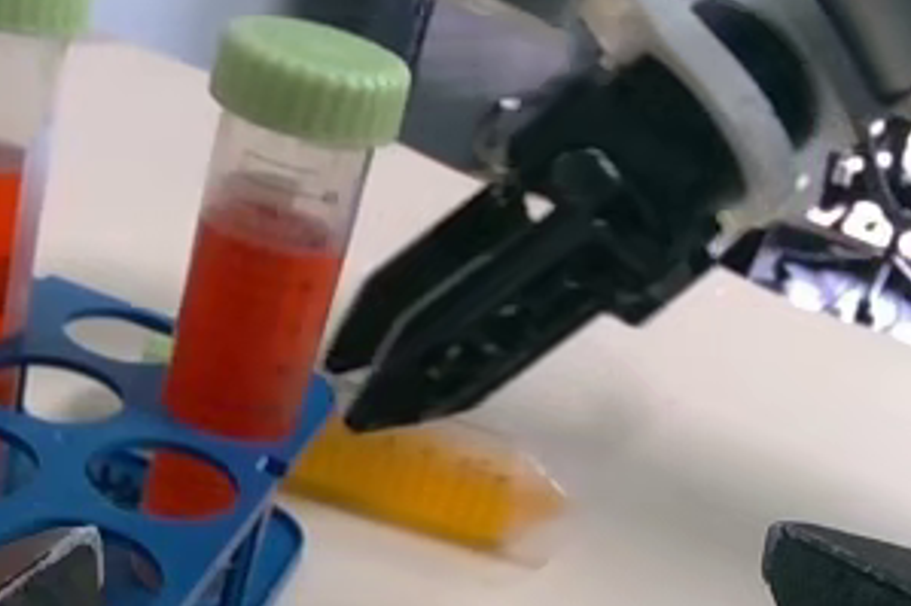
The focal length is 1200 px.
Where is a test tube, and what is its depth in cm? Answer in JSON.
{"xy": [309, 95], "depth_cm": 20.4}
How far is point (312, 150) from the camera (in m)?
0.212
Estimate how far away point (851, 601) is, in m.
0.088
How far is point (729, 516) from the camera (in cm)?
35.3
